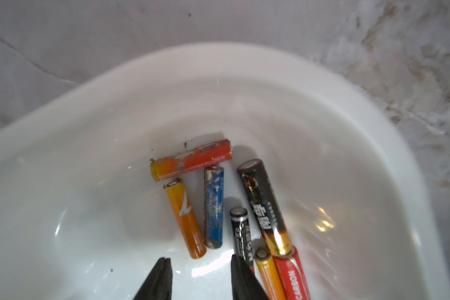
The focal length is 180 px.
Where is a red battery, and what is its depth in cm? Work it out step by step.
Position in the image: (289, 268)
Edges: (284, 289), (306, 281)
Size in the image = √((306 − 284)² + (289 − 281)²) = 23 px
Physical size ≈ 1.3 cm
Depth = focal length × physical size / size in the image = 180 × 1.3 / 23 = 10.2 cm
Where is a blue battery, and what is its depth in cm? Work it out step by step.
Position in the image: (213, 173)
Edges: (214, 165), (214, 248)
Size in the image = 248 − 165 = 83 px
Physical size ≈ 4.5 cm
Depth = focal length × physical size / size in the image = 180 × 4.5 / 83 = 9.8 cm
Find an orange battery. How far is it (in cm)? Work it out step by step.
Position in the image: (176, 190)
Edges: (171, 181), (201, 256)
Size in the image = √((201 − 171)² + (256 − 181)²) = 81 px
Physical size ≈ 4.6 cm
Depth = focal length × physical size / size in the image = 180 × 4.6 / 81 = 10.2 cm
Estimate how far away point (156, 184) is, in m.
0.107
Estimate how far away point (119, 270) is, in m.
0.117
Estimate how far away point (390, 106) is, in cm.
9.8
